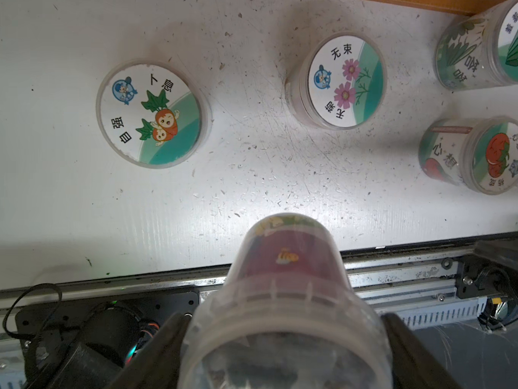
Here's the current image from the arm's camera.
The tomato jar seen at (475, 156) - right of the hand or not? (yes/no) Yes
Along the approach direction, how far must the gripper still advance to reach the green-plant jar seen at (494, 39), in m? 0.235 metres
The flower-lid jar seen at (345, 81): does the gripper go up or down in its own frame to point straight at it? Up
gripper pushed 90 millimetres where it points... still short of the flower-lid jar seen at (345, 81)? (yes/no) Yes
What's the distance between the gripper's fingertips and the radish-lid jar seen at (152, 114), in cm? 18.9 centimetres
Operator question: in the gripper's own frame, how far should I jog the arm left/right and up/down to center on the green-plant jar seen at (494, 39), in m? 0.216 metres right / 0.091 metres up
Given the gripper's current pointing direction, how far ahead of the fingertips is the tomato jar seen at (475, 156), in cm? 20.0 centimetres
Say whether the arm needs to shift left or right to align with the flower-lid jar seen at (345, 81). Right
